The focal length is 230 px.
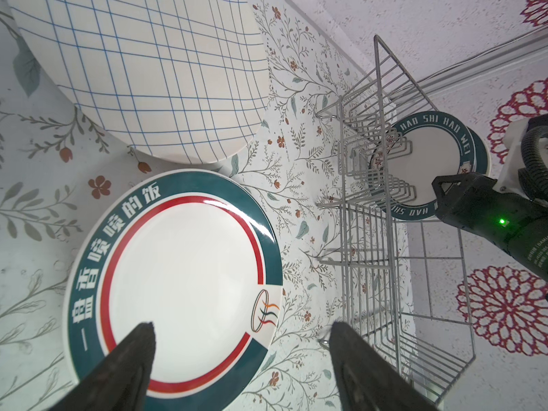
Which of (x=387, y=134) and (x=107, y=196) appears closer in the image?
(x=107, y=196)

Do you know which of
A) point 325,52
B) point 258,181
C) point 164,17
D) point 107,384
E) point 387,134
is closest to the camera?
point 107,384

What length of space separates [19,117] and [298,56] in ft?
1.22

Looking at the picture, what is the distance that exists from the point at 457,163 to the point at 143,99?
1.575 feet

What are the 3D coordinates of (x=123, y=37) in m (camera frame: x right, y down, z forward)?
(-0.131, -0.138, 0.184)

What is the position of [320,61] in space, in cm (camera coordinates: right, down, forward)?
(8.1, -24.7, 43.4)

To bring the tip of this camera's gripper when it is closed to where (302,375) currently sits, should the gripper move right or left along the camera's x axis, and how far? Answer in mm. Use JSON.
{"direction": "right", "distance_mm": 48}

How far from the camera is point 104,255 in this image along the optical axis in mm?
146

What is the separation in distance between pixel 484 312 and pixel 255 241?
0.65 meters

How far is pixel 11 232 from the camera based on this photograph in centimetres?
12.9

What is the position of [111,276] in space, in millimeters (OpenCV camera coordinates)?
(-119, 48, 154)

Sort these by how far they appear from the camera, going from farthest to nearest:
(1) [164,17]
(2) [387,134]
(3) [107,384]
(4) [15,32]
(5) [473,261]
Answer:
(5) [473,261] > (2) [387,134] > (1) [164,17] > (4) [15,32] > (3) [107,384]

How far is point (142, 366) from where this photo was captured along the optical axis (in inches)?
2.80

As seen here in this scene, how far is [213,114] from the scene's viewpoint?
0.809 feet

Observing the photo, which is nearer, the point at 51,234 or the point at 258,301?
the point at 51,234

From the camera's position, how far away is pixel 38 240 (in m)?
0.14

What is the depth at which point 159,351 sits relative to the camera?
0.600ft

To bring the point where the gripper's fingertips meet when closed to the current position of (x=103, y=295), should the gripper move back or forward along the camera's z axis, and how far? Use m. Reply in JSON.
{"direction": "forward", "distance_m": 0.054}

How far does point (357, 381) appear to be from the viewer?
0.279ft

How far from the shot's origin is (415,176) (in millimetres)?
460

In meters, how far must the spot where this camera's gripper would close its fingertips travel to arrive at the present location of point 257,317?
0.16

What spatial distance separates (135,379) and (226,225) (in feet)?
0.57

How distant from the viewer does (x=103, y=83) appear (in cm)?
17.0

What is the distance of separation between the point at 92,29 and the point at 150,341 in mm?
225

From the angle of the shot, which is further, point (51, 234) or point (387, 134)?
point (387, 134)

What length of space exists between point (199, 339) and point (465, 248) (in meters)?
0.68

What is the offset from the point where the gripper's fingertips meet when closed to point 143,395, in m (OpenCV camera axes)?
(-0.033, 0.011, -0.021)
